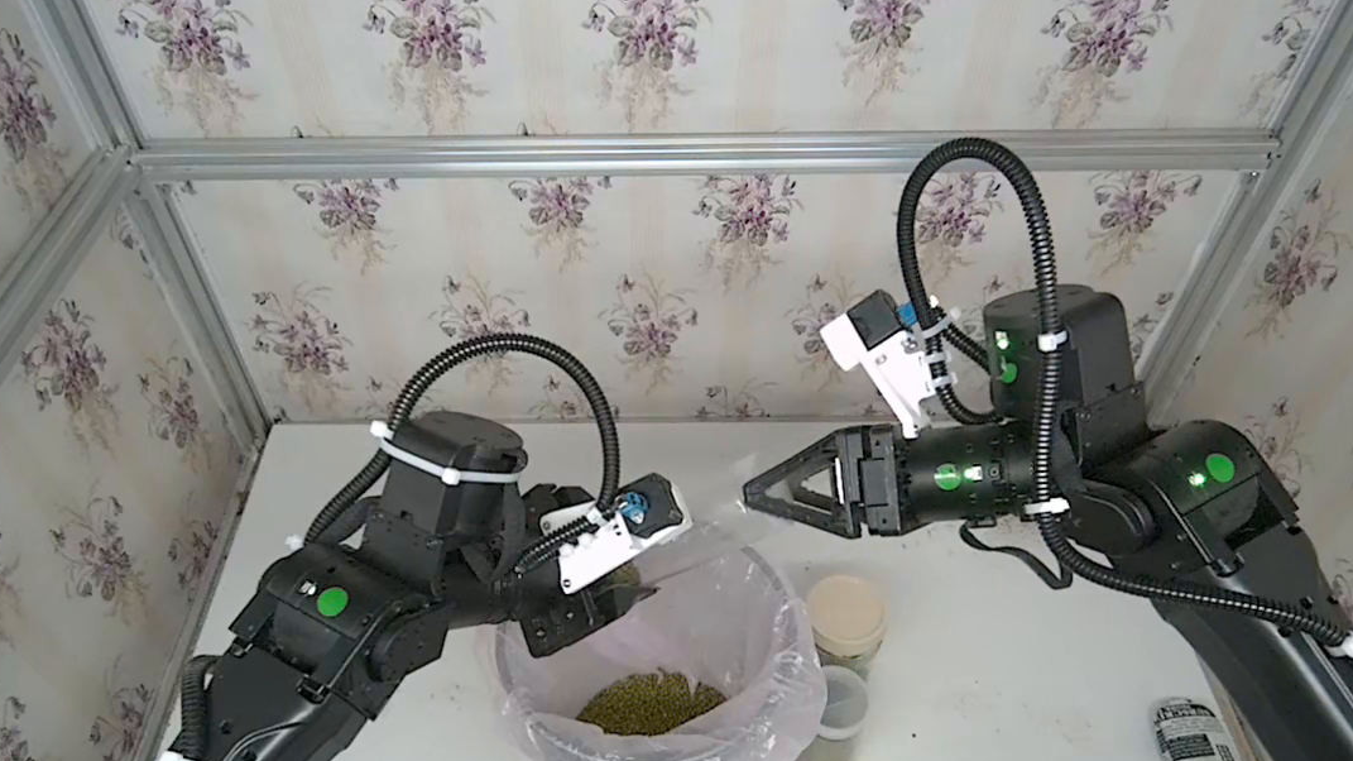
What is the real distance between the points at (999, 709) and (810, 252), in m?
0.560
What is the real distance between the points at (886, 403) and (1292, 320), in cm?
71.7
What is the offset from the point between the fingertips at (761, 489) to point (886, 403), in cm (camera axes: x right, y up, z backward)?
6.9, 5.0, 6.2
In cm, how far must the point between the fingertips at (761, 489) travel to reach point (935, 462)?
12.2
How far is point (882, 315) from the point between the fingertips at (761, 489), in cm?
13.7
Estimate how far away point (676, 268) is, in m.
1.112
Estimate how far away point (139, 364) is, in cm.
101.1
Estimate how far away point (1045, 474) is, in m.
0.478
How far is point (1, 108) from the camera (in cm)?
80.0
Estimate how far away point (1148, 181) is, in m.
1.033
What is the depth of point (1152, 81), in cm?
94.2
